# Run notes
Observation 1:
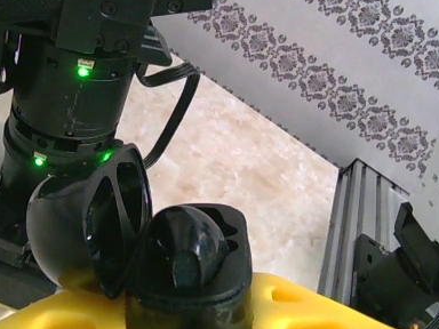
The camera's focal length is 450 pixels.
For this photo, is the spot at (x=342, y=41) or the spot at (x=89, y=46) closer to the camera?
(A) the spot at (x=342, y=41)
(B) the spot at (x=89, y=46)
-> (B)
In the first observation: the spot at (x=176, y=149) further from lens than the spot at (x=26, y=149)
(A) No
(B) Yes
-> (B)
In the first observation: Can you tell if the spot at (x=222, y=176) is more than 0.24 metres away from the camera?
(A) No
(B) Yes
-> (B)
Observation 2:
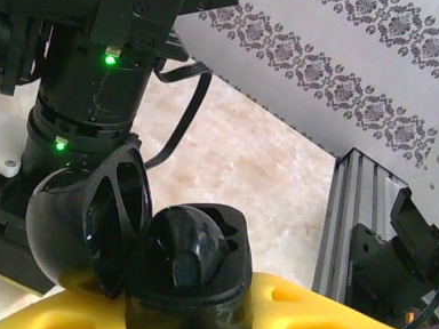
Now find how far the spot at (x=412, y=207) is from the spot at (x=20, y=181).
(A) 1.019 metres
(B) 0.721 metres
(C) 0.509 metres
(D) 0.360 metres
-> (D)
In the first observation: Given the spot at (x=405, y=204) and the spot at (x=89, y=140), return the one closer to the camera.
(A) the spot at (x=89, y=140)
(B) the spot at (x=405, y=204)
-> (A)
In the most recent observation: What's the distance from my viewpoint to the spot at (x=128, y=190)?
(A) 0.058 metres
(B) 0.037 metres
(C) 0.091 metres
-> (C)
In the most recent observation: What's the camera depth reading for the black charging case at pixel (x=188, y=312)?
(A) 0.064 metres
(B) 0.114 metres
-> (A)
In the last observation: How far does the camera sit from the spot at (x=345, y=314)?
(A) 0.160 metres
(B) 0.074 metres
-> (B)
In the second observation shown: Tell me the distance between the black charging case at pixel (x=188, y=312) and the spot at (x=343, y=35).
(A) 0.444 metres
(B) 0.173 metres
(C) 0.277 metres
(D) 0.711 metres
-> (D)
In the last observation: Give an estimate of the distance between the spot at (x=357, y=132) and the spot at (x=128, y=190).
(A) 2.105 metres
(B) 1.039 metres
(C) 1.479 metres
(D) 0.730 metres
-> (D)
